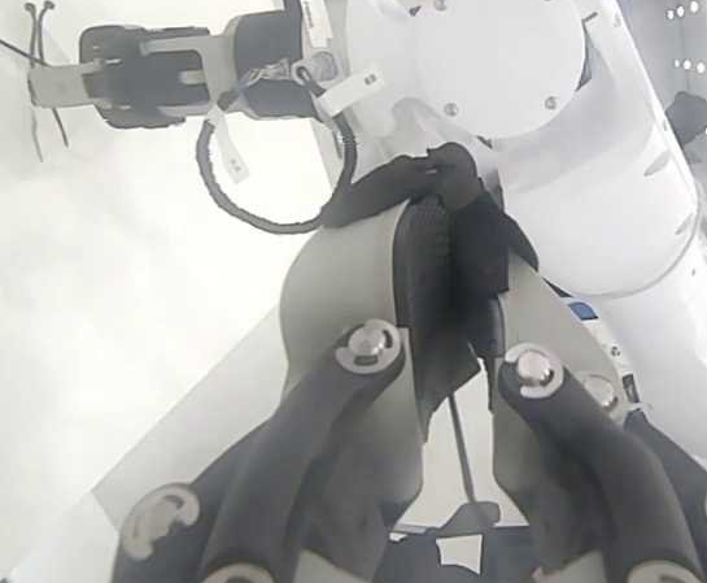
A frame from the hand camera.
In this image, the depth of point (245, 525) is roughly 7.7 cm.
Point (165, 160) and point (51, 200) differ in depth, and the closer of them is point (51, 200).
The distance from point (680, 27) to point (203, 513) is 735.1 cm.
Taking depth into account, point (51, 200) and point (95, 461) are 16.3 cm apart.
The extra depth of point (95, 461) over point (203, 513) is 32.7 cm.
